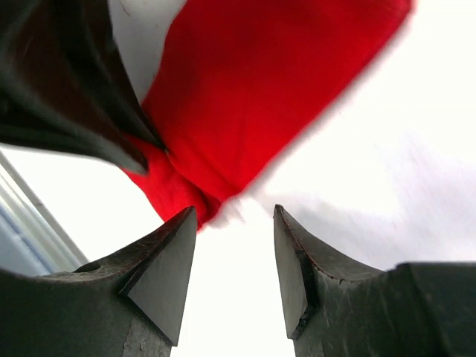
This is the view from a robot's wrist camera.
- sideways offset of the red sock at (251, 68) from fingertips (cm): right: 0.9
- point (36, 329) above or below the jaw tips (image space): below
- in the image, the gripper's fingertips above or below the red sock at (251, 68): below
